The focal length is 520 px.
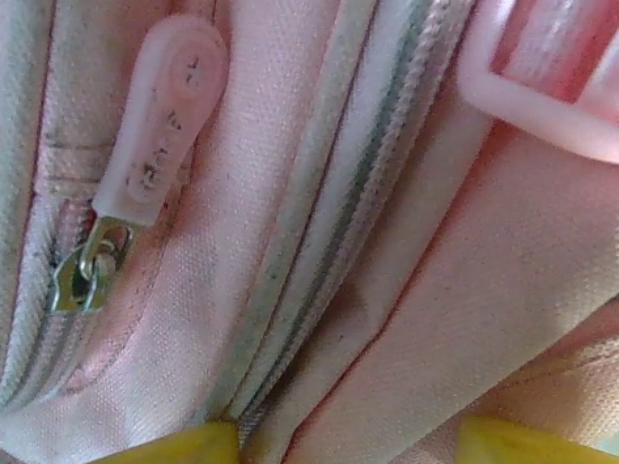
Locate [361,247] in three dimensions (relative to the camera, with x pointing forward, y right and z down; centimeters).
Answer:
(8.1, 0.8, 0.3)

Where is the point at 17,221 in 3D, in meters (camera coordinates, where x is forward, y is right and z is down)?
(0.080, -0.044, -0.002)

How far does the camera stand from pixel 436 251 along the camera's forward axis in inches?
2.94

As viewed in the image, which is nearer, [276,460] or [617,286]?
[617,286]

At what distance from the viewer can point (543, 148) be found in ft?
0.213

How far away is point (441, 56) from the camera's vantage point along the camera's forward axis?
0.065 m

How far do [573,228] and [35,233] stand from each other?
77mm

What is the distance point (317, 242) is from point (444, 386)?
0.028 metres

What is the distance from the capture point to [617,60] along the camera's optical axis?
0.184ft

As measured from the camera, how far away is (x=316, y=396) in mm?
86

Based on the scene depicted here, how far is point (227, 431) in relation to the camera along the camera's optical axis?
0.285 ft

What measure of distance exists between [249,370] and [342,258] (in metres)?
0.027

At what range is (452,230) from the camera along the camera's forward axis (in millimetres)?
73

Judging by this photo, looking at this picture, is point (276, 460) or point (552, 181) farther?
point (276, 460)

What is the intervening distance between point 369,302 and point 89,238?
1.79 inches

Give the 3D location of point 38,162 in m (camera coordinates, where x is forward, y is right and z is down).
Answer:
(0.078, -0.040, -0.010)

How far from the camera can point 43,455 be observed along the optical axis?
0.117m

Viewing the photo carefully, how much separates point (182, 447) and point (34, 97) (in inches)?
2.18

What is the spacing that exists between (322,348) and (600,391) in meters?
0.043

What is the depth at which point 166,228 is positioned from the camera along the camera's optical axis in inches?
3.65
